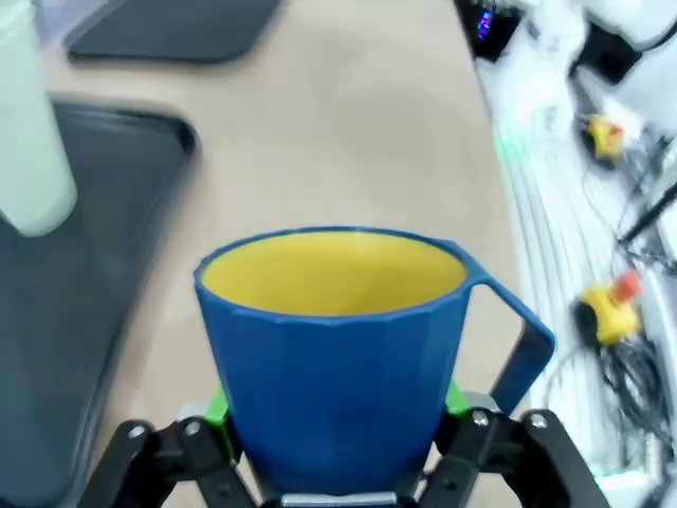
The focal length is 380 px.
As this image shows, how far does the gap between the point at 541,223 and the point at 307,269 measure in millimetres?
564

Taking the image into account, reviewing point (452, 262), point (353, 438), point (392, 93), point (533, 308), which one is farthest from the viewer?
point (533, 308)

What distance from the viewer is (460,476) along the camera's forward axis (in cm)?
7.6

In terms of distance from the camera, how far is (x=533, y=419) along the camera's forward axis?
0.302ft

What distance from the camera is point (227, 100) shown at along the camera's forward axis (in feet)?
1.16

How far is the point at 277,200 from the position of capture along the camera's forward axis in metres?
0.30

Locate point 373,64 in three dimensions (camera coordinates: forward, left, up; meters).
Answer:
(0.448, -0.046, 0.254)

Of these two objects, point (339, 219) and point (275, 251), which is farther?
point (339, 219)

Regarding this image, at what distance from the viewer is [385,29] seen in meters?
0.52

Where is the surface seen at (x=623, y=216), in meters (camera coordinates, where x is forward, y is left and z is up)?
(0.670, -0.624, 0.098)

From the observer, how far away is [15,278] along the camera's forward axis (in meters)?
0.21

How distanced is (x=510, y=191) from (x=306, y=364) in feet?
2.01

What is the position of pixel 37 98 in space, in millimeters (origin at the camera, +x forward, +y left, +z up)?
(171, 189, 102)

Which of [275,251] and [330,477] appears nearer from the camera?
[330,477]

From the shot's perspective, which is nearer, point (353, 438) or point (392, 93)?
point (353, 438)

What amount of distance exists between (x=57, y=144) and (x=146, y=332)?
6.05 inches

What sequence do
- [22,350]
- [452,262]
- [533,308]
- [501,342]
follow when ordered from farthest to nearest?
[533,308] > [501,342] > [22,350] > [452,262]

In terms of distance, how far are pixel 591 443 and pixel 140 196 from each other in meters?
0.58

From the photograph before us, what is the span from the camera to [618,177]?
0.76 meters

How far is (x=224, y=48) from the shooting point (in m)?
0.40

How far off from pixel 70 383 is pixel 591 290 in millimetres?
599

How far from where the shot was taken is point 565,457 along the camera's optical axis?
75 millimetres

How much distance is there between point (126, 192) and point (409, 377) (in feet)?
0.91
